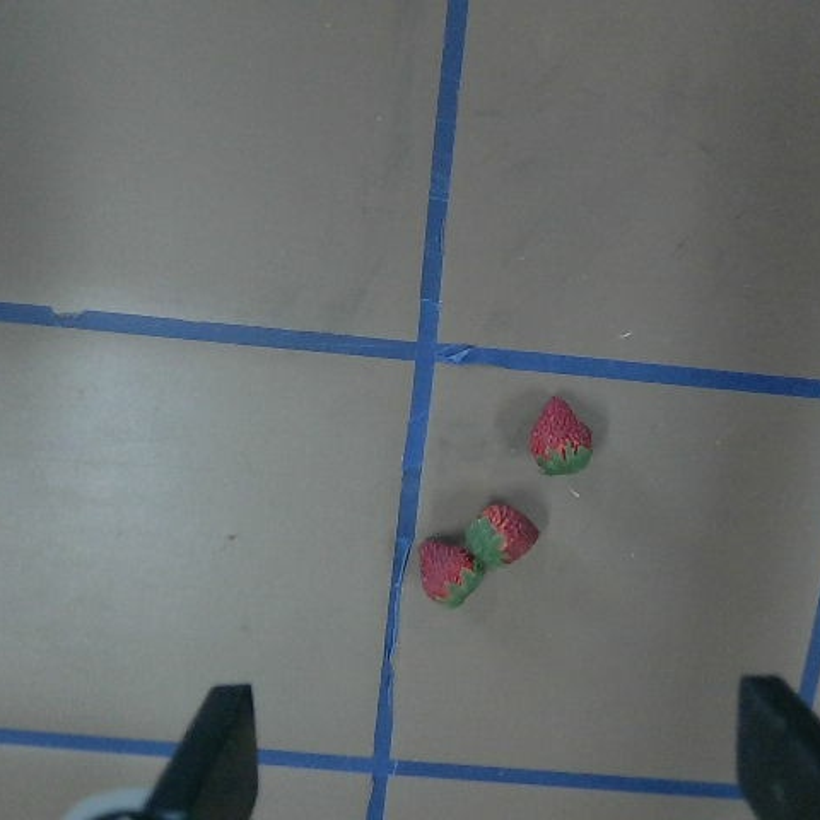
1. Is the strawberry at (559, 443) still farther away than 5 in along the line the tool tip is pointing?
yes
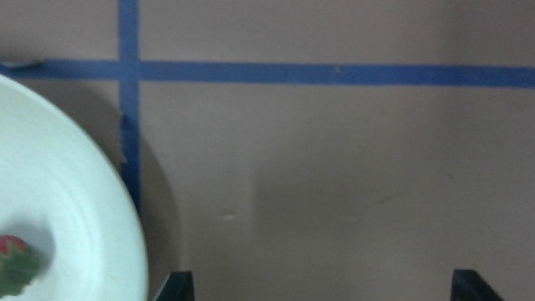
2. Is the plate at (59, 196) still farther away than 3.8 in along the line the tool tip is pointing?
no
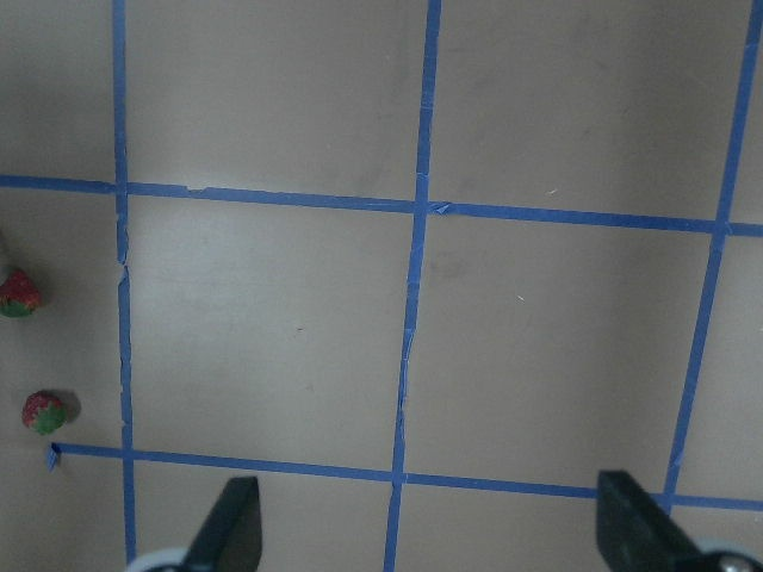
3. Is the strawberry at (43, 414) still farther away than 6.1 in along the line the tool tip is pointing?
yes
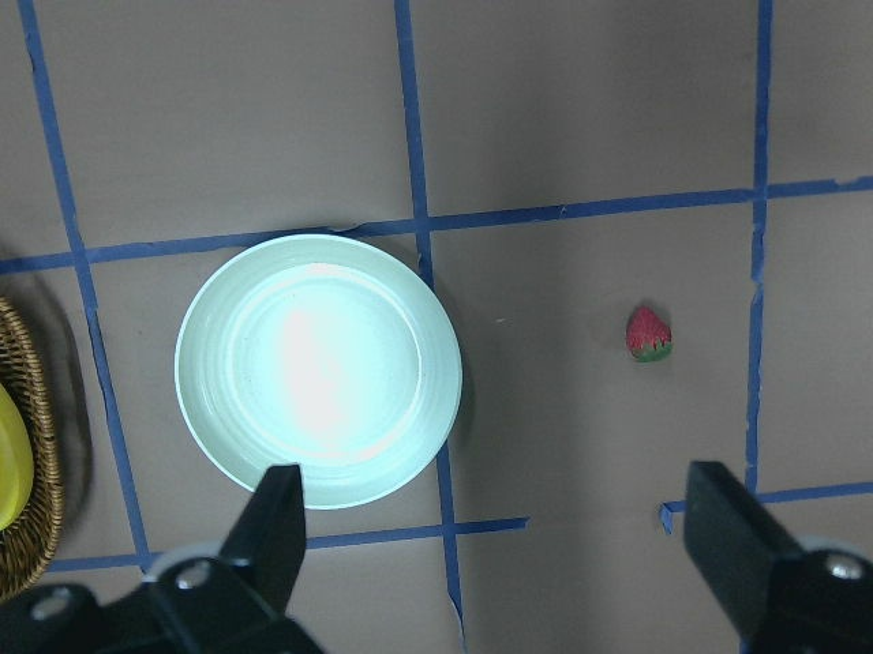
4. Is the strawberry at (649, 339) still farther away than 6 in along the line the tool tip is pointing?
yes
